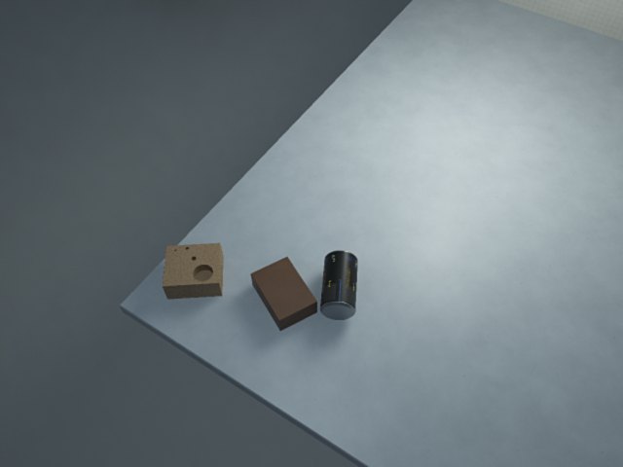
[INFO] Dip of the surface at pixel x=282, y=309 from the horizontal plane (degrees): 0°
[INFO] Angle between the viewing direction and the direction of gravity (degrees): 36°
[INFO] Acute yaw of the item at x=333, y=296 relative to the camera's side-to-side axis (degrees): 85°
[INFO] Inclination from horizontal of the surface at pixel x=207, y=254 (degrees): 0°
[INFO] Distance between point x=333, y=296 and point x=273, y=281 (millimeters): 125 mm
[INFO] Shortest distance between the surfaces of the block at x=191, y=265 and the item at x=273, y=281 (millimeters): 59 mm
